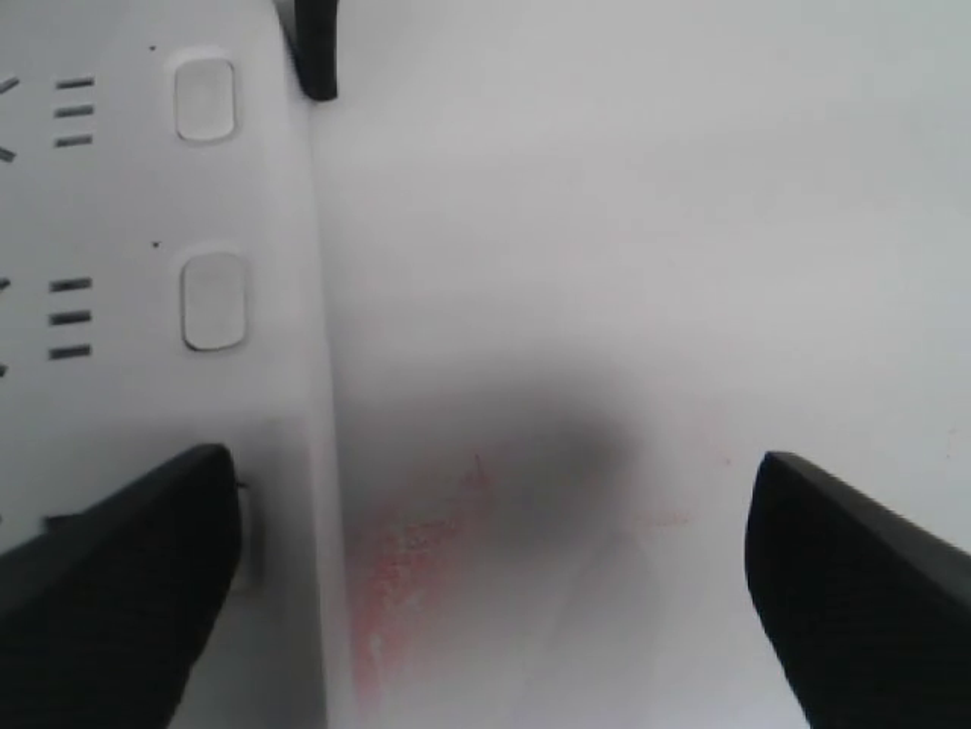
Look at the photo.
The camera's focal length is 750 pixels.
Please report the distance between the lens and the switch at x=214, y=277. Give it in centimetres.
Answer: 13.2 centimeters
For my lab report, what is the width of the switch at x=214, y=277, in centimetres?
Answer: 1.1 centimeters
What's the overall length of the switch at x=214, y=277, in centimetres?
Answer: 1.7 centimeters
